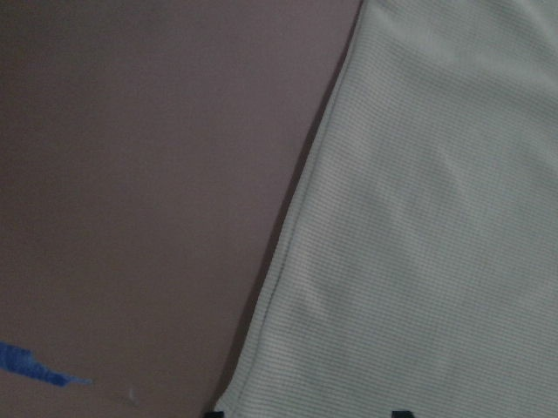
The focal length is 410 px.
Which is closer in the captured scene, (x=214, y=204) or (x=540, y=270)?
(x=214, y=204)

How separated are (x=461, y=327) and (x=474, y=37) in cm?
14.3

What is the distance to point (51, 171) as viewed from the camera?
166mm

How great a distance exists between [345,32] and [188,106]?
82mm

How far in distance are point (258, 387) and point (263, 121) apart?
0.12 metres

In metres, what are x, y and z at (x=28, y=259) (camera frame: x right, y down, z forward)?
(-0.101, 0.019, 0.163)

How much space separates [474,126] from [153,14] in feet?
0.52

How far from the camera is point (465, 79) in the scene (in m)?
0.20

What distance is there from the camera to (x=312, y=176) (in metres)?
0.18

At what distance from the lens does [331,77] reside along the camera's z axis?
19.0 centimetres

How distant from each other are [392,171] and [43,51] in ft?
0.53

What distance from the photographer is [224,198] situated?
17.8cm

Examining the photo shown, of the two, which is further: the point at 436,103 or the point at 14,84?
the point at 436,103

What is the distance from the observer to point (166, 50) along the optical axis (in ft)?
0.58

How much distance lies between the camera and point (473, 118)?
0.20 m

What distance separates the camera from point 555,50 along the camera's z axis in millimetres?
210

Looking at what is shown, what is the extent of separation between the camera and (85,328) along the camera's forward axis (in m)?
0.17

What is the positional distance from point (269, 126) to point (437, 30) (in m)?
0.10

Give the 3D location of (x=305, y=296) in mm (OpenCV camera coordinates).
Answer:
(12, 38, 182)

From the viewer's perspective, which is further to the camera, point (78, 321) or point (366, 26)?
point (366, 26)

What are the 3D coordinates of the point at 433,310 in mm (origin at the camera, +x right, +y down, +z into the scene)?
(73, 47, 192)
